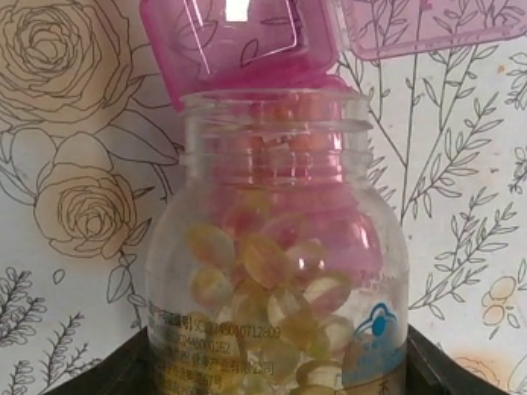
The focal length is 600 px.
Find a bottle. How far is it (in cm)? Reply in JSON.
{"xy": [278, 257], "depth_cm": 9.7}
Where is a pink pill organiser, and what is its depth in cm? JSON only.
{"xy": [245, 9], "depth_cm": 12.9}
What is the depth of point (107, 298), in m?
0.17
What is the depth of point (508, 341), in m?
0.21
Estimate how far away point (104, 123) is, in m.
0.15
